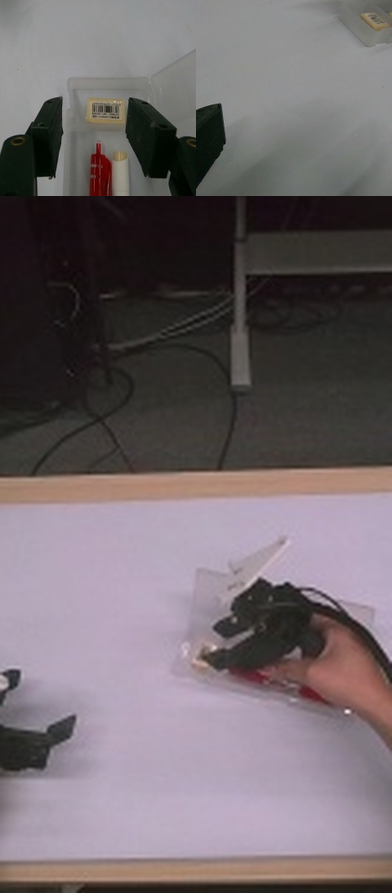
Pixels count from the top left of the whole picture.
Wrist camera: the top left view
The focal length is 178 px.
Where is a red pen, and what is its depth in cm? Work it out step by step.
Pixel: (100, 171)
Opposite edges: (90, 168), (111, 169)
Apparent size = √((111 - 90)² + (169 - 168)²) = 21 px
True size ≈ 1.6 cm
Depth = focal length · true size / apparent size = 178 · 1.6 / 21 = 13.6 cm
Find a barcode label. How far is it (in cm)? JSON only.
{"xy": [105, 110], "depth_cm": 15.0}
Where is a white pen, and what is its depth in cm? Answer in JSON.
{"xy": [119, 171], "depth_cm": 13.2}
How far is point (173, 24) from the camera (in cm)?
20.5
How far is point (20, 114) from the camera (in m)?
0.17
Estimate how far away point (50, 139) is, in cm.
7.3
